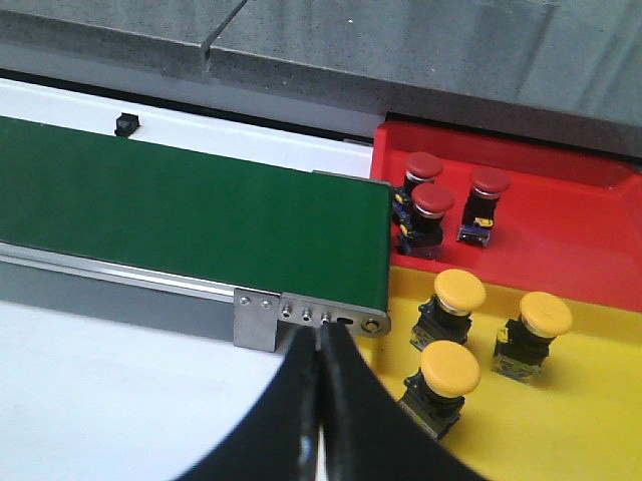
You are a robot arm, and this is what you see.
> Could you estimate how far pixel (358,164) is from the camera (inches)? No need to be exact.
24 in
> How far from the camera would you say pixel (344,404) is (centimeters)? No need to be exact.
8 cm
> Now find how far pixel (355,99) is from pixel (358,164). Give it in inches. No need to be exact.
3 in
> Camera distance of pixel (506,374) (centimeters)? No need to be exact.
40 cm
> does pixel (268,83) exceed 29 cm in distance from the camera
Yes
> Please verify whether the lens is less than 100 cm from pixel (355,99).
Yes
